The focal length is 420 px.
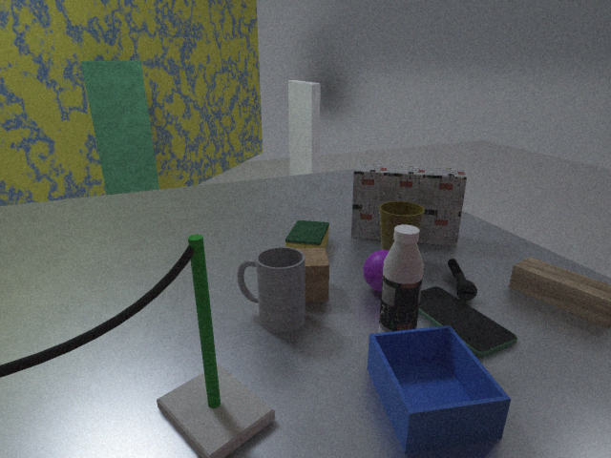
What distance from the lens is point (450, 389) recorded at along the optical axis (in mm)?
468

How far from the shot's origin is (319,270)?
2.045 ft

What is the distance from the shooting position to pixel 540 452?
0.40 metres

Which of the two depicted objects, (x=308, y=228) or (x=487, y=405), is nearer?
(x=487, y=405)

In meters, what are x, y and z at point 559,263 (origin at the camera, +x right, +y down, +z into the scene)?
(0.462, 0.063, 0.757)

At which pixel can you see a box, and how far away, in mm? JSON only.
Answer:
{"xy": [413, 188], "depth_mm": 802}

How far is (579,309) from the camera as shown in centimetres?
60.0

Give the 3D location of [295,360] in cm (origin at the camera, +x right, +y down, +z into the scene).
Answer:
(-1.2, 16.3, 51.9)

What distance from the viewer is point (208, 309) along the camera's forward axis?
1.269ft

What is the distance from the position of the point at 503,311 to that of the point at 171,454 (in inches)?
19.03

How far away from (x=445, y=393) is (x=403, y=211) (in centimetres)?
36.7

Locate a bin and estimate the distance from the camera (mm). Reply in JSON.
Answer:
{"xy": [431, 382], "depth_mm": 479}

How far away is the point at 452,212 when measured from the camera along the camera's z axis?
802 millimetres

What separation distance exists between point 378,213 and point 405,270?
343 mm

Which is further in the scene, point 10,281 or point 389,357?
point 10,281

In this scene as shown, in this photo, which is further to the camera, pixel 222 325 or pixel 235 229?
pixel 235 229

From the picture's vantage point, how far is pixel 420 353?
1.649ft

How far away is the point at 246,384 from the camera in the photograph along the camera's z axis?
481 millimetres

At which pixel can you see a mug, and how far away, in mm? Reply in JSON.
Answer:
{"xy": [278, 288], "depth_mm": 544}

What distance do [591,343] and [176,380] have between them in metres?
0.53

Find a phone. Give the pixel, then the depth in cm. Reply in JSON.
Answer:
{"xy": [465, 322], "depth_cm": 57.8}
